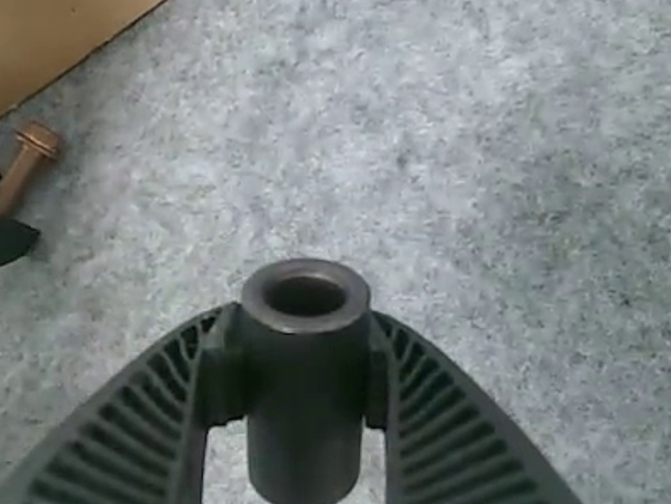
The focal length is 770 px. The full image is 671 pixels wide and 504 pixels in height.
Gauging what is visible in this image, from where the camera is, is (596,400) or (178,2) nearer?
(596,400)

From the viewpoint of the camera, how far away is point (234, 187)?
0.905 ft

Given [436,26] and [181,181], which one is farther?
[181,181]

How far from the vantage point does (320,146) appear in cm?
26.8

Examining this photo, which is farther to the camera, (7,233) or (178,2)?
(178,2)

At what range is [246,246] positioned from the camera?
26.6 centimetres

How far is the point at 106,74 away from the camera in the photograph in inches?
12.53

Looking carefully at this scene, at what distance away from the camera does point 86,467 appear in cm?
9.0

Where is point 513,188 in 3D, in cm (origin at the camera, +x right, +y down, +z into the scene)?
(5.5, -2.0, 23.7)

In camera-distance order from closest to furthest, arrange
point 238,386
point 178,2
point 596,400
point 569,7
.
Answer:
point 238,386 < point 596,400 < point 569,7 < point 178,2

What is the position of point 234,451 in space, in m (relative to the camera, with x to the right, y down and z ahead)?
(-0.031, 0.062, 0.246)

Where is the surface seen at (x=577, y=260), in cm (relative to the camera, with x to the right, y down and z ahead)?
(7.1, 0.2, 22.4)

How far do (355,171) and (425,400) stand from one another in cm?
15.9

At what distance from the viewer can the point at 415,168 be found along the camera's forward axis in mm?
251

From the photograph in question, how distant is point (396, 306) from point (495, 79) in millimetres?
82

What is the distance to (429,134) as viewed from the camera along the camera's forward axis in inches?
9.98

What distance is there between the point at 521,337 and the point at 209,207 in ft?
0.394

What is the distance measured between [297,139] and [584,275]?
4.32 inches

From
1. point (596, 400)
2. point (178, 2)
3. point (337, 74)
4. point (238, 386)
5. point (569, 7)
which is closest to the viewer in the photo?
point (238, 386)

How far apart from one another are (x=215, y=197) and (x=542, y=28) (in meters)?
0.127

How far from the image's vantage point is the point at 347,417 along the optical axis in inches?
4.85

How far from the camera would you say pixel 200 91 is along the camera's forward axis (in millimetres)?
296

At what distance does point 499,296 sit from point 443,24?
100 millimetres
